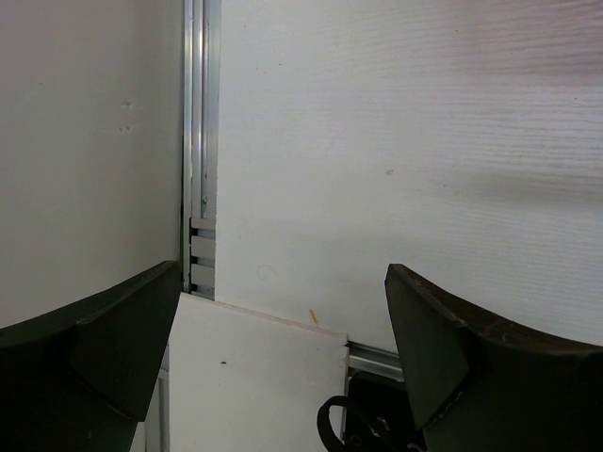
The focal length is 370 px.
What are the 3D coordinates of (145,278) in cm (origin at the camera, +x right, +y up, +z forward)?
(-5.0, -1.6, 12.4)

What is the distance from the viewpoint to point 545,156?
218 millimetres

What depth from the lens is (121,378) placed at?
10.2 centimetres

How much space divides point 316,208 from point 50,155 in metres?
0.21

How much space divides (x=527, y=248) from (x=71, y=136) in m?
0.35

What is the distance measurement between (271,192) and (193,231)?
119mm

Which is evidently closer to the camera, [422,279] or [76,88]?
[422,279]

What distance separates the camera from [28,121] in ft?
0.89

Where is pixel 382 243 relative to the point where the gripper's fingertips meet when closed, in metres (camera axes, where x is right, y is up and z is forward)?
(0.069, 0.007, 0.121)

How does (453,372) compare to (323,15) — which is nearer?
(453,372)

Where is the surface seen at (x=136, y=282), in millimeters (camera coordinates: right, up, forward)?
(-51, -17, 118)

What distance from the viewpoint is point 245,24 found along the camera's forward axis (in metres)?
0.30

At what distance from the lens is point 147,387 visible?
0.392ft

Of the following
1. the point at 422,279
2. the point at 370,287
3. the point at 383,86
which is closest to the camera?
the point at 422,279

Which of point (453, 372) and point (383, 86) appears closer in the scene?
point (453, 372)

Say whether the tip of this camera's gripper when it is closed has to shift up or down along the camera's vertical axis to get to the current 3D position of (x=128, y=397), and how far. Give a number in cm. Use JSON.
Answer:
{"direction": "down", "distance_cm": 3.2}

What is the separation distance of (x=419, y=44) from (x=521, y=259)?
0.15 meters

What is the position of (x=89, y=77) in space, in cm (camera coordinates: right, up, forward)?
(-17.2, 12.8, 30.7)

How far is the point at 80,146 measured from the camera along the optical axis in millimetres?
309

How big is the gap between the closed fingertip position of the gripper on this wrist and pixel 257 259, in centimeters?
17.6

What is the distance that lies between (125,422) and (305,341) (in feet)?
0.69

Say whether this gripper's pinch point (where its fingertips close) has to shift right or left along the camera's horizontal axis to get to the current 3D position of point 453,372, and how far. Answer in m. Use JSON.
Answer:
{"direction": "right", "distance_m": 0.042}

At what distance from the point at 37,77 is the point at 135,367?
0.27 meters

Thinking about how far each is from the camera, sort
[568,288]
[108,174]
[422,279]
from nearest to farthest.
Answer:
[422,279] → [568,288] → [108,174]

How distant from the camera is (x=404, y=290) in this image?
0.403 feet

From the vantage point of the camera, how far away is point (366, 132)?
26.5 centimetres

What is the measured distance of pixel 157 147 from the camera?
38.5 cm
